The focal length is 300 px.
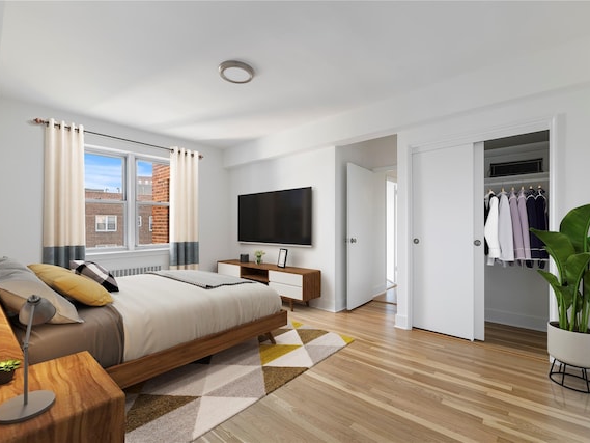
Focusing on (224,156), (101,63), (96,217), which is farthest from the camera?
(224,156)

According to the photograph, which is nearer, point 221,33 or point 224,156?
point 221,33

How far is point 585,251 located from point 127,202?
5.11 meters

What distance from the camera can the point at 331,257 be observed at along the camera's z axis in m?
4.16

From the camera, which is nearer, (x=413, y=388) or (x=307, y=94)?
(x=413, y=388)

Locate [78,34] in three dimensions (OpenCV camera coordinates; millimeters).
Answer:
(-1588, -1369, 2270)

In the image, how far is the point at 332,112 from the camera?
3.75 meters

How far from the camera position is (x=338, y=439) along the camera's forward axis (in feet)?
5.48

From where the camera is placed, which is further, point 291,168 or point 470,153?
point 291,168

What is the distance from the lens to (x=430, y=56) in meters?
2.52

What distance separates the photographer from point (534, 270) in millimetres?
3422

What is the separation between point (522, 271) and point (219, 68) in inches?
154

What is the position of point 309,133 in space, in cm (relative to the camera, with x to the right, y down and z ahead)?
(20, -120, 414)

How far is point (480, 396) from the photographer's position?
206cm

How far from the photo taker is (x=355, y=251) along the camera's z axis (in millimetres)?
4275

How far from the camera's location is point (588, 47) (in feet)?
7.45

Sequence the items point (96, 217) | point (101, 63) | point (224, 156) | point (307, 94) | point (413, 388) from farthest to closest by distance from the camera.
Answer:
point (224, 156)
point (96, 217)
point (307, 94)
point (101, 63)
point (413, 388)

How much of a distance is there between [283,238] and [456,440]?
10.8 feet

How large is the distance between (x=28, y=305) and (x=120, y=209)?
3.97 meters

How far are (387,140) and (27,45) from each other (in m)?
4.10

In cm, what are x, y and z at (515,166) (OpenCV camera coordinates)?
(254, -63, 344)

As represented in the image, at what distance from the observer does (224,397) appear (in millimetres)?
2058

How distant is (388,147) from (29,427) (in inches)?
187
